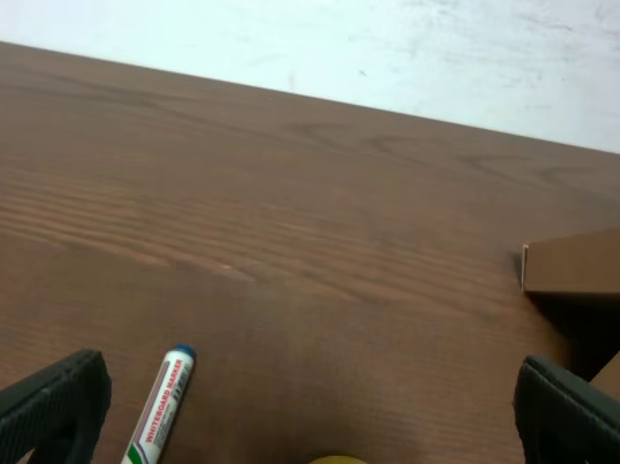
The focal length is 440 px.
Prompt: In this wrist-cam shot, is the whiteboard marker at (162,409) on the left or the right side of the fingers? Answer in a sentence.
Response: To reach the whiteboard marker at (162,409), the hand has to go left.

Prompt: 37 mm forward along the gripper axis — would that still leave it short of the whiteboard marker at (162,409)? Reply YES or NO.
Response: YES.

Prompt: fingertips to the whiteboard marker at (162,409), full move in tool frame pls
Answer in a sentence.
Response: Move the gripper 73 mm to the left, 107 mm down and 83 mm forward.

